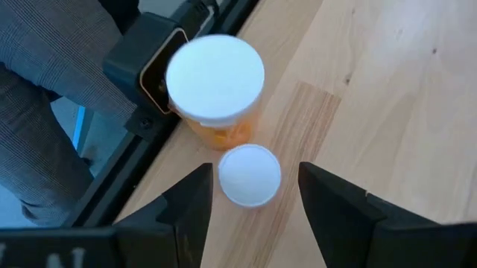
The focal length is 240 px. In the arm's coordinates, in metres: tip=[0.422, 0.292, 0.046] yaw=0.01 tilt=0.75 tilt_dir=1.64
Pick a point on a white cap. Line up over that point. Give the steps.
White cap: pixel (250, 175)
Where the gripper would land: (261, 172)
Gap right in the picture ≈ -0.005 m
Gap up in the picture ≈ -0.003 m
Picture right, in the arm's axes = (cos(yaw), sin(yaw)) = (cos(0.01), sin(0.01)) = (1.000, 0.010)
Picture up, in the arm's axes = (-sin(yaw), cos(yaw)) = (-0.010, 1.000)
Move = gap right × picture right + gap up × picture up = -0.005 × (1.000, 0.010) + (-0.003) × (-0.010, 1.000) = (-0.005, -0.003) m
Target = tip + move = (0.422, 0.292) + (-0.005, -0.003) = (0.417, 0.289) m
Distance to move = √((-0.005)² + (-0.003)²) = 0.006 m
Lined up before moving (within 0.02 m)? 0.006 < 0.02, so yes
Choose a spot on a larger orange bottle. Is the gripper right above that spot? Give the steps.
Larger orange bottle: pixel (218, 82)
Where the gripper would land: (261, 172)
Gap right in the picture ≈ -0.019 m
Gap up in the picture ≈ 0.038 m
Picture right, in the arm's axes = (cos(yaw), sin(yaw)) = (cos(0.01), sin(0.01)) = (1.000, 0.010)
Picture up, in the arm's axes = (-sin(yaw), cos(yaw)) = (-0.010, 1.000)
Move = gap right × picture right + gap up × picture up = -0.019 × (1.000, 0.010) + 0.038 × (-0.010, 1.000) = (-0.019, 0.038) m
Target = tip + move = (0.422, 0.292) + (-0.019, 0.038) = (0.403, 0.330) m
Distance to move = √((-0.019)² + 0.038²) = 0.042 m
Lined up (within 0.02 m)? 0.042 ≥ 0.02, so no
